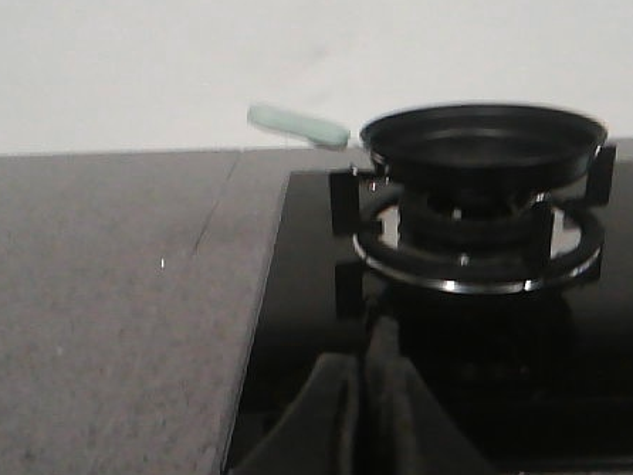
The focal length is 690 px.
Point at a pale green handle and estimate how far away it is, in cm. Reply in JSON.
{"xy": [321, 132], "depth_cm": 42.3}
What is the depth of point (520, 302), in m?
0.42
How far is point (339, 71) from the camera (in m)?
0.72
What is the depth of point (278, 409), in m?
0.34
